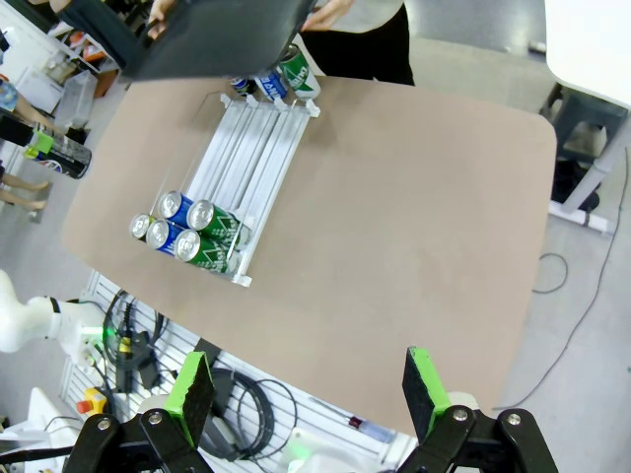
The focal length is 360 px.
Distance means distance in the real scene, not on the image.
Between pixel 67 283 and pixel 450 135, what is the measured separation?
266.1 cm

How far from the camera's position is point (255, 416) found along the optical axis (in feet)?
2.366

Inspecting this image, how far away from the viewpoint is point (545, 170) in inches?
20.47

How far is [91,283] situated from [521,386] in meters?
1.629

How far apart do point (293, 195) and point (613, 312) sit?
4.697 ft

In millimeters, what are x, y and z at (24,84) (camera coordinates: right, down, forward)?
(-3011, -1652, 2526)

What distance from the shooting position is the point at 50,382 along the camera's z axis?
2.042 m

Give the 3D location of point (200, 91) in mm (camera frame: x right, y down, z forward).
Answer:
(-299, -397, 839)

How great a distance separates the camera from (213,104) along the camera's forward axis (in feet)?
2.642

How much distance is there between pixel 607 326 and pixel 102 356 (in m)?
1.852

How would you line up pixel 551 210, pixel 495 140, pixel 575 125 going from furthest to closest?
pixel 551 210 > pixel 575 125 > pixel 495 140

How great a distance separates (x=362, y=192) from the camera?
61.9 cm

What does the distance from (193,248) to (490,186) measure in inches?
19.33

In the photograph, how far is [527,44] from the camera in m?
1.501

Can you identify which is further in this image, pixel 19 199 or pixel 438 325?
pixel 19 199

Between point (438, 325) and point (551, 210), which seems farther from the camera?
point (551, 210)

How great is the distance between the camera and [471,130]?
1.907 ft

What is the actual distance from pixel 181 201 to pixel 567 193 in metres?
1.482

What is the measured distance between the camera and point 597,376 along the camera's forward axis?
1.082m

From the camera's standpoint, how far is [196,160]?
2.530ft

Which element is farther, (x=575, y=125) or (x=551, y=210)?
(x=551, y=210)

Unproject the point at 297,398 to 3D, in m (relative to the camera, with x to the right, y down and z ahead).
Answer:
(-0.040, 0.322, 0.702)

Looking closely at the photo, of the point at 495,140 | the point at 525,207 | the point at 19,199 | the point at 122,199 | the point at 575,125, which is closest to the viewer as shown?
the point at 525,207
